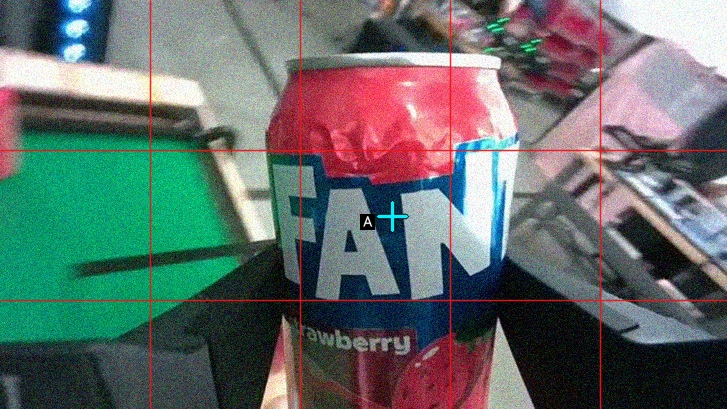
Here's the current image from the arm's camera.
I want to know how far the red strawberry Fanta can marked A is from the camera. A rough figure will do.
About 8 centimetres.
